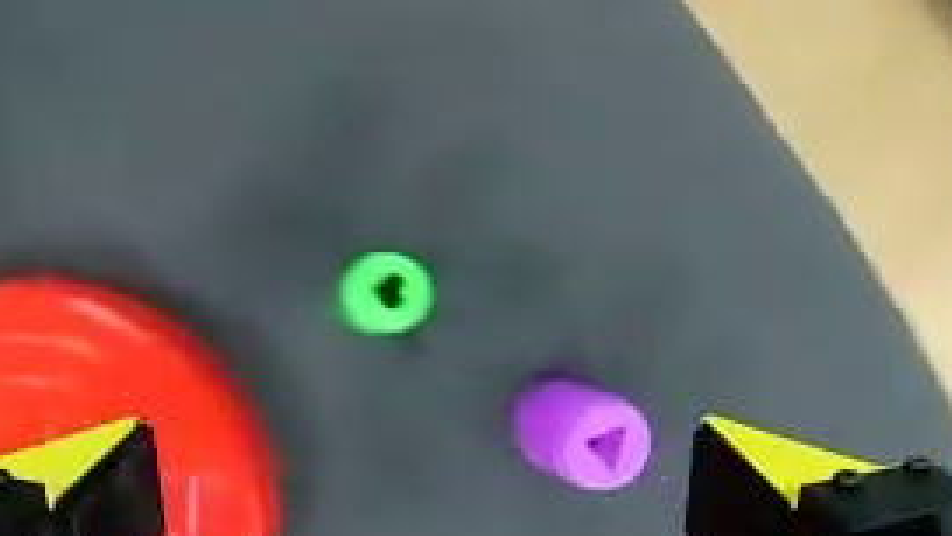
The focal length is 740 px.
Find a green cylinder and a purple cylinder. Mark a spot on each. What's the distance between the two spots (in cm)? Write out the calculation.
Green cylinder: at (390, 289), depth: about 22.9 cm
Purple cylinder: at (582, 429), depth: about 22.3 cm
Gap across the image: about 7.5 cm
Depth gap = 22.9 - 22.3 = 0.6 cm
Straight-line distance = sqrt(gap across the image^2 + depth gap^2) = sqrt(7.5^2 + 0.6^2) = 7.5 cm
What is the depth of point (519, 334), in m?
0.280
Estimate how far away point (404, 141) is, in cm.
28.8
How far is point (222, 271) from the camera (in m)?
0.264
